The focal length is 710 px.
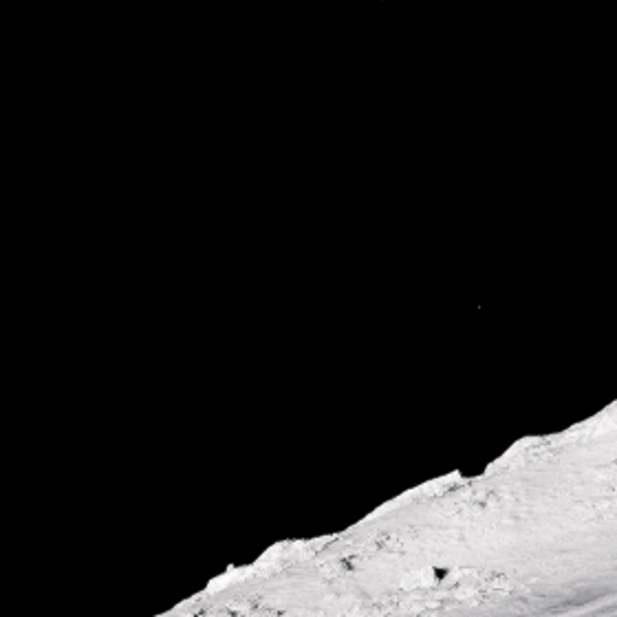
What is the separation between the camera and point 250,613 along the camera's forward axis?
47.8 m

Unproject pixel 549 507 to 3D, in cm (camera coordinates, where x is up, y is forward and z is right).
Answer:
(-1532, 4995, 1831)

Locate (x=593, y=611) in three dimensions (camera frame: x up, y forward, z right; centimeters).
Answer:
(-1354, 2858, 1265)

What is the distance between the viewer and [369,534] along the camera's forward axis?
57.5 meters

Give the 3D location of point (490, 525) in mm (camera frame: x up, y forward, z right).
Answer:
(-16732, 50536, 13898)

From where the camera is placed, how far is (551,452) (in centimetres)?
6275

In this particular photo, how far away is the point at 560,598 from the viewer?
33.6m

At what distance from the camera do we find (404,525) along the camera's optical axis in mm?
56602

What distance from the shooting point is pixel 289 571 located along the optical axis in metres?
56.5

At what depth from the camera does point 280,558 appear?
6709cm

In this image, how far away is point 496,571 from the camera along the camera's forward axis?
42.1 meters

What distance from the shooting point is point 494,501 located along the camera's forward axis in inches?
2151
